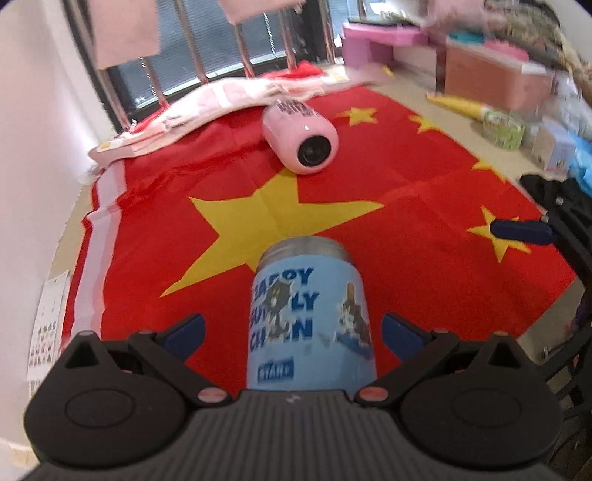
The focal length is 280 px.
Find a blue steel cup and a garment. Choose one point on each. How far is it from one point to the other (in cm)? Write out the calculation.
Blue steel cup: at (309, 328), depth ≈ 14.4 cm
Garment: at (122, 40), depth ≈ 41.1 cm
Gap across the image ≈ 67.1 cm
Depth gap = 41.1 − 14.4 = 26.7 cm
Total distance = √(gap across the image² + depth gap²) = √(67.1² + 26.7²) = 72.2 cm
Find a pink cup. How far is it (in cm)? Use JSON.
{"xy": [305, 141], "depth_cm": 31.3}
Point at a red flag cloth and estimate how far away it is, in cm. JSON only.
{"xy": [163, 254], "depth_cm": 31.7}
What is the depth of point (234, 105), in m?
0.52
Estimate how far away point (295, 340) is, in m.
0.14
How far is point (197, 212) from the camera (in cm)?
35.7
